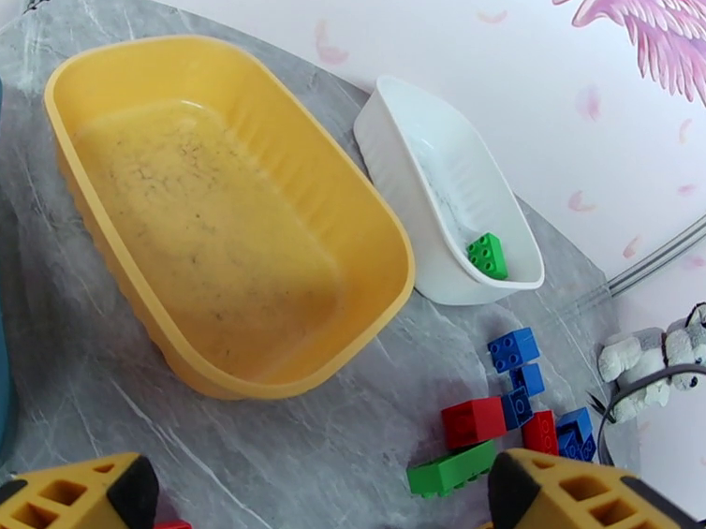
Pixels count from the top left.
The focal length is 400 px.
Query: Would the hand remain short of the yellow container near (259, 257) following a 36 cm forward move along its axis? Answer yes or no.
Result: No
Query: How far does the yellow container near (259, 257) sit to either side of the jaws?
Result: Left: 4.4 cm
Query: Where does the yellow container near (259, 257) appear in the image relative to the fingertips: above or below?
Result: Above
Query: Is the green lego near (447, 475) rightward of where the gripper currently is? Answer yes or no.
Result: Yes
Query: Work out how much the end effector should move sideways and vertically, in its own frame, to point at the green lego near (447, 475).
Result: Right: 7.5 cm and down: 12.3 cm
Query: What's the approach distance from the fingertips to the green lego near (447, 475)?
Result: 8.1 cm
